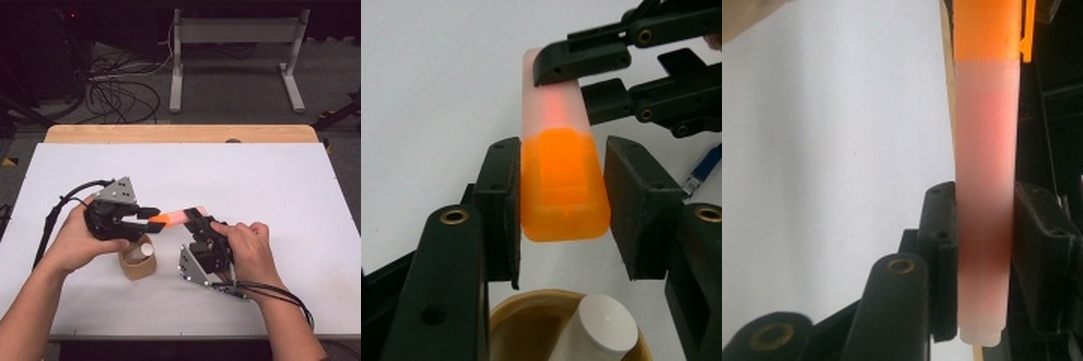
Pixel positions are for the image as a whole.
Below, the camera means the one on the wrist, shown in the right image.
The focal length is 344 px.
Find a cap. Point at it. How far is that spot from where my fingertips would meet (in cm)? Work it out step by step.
Where the fingertips would meet: at (976, 209), depth ≈ 11.2 cm
Cap: at (987, 29), depth ≈ 8.7 cm
Forward = object depth - fingertip depth = 8.7 - 11.2 = -2.5 cm
Right of the fingertips ≈ 0.1 cm
Down from the fingertips ≈ -4.7 cm
Distance = √(forward² + right² + down²) = √((-2.5)² + 0.1² + (-4.7)²) = 5.3 cm
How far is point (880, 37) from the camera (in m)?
0.32
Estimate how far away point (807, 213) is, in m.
0.20
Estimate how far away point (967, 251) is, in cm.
9.3
